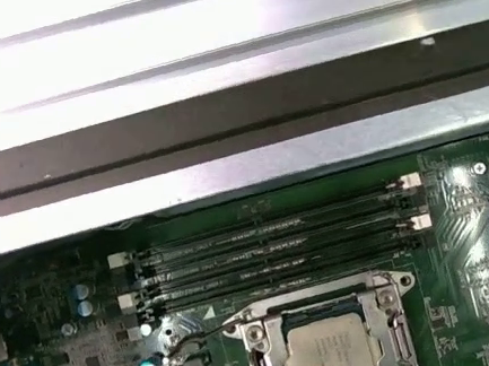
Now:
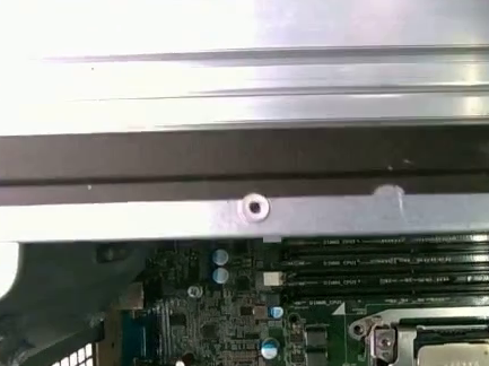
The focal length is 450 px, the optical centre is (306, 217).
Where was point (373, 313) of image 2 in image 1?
[241, 309]
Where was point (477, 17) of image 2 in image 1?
[286, 3]
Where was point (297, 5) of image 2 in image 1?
[113, 34]
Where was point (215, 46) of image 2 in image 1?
[45, 93]
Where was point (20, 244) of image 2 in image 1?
out of view
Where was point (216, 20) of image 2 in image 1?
[40, 68]
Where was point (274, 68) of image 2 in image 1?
[107, 99]
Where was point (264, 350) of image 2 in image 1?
out of view
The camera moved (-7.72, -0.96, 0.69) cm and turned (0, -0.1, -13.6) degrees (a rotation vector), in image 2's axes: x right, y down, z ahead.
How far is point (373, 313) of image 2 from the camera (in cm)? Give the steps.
In image 1: (241, 309)
Lens distortion: small
With the camera's turn undone = (241, 309) rotated by (0, 0.1, 13.6) degrees = (222, 291)
Disparity in x = 222 − 373 = -151 px
Pixels from centre = 222 − 306 = -84 px
Depth = (focal length × move right − pixels from centre × move ahead) / disparity = (450 × (-7.72) − (-84) × 0.69) / (-151) = (-3474 − (-57.96)) / (-151) = -3416.04 / (-151) = 22.6 cm
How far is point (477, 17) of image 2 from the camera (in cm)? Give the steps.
In image 1: (286, 3)
Lens distortion: small
With the camera's turn undone = (286, 3) rotated by (0, 0.1, 13.6) degrees = (338, 4)
Disparity in x = 338 − 477 = -139 px
Pixels from centre = 338 − 306 = 32 px
Depth = (focal length × move right − pixels from centre × move ahead) / disparity = (450 × (-7.72) − 32 × 0.69) / (-139) = (-3474 − 22.08) / (-139) = -3496.08 / (-139) = 25.2 cm
